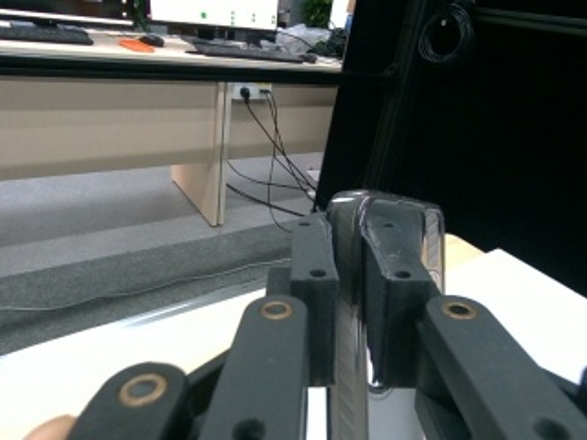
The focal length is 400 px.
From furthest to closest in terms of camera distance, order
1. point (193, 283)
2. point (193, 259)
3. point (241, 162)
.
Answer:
point (241, 162) > point (193, 259) > point (193, 283)

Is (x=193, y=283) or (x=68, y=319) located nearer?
(x=68, y=319)

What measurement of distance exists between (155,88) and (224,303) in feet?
3.897

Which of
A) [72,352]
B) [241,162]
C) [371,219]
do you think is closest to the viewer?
[371,219]

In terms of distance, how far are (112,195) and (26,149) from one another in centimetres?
69.0

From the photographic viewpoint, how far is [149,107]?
147.5 centimetres

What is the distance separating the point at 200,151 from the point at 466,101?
103.2 centimetres

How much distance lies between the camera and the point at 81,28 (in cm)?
160.8

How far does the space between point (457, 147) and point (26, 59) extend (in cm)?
117.5

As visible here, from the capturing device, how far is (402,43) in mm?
1323

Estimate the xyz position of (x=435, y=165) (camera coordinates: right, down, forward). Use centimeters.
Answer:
(49.1, -18.7, 135.5)

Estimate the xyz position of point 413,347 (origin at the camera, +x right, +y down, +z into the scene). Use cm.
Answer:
(2.5, 2.6, 8.1)

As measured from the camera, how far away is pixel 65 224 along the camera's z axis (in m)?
1.771

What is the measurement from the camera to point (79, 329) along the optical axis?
1.279m

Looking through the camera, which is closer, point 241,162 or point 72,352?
point 72,352

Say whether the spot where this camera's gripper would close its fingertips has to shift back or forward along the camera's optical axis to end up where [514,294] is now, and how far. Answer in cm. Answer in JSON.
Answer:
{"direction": "forward", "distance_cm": 43.0}

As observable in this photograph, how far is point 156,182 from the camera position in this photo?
2211 mm

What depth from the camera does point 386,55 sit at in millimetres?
1356

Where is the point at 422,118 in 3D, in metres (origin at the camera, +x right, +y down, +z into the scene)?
(0.450, -0.354, 1.363)

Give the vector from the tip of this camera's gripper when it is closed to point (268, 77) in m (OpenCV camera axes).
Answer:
(-0.083, -0.408, 1.011)

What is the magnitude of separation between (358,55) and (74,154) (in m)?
1.058

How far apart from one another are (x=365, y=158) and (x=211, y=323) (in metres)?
1.206

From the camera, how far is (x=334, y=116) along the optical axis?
1.491 m

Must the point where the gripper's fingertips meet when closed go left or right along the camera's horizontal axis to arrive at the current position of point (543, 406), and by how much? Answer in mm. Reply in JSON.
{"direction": "right", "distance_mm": 17}

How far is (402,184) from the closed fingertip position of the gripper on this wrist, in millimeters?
1449

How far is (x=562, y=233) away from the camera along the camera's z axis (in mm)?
1050

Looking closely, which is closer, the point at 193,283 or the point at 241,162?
the point at 193,283
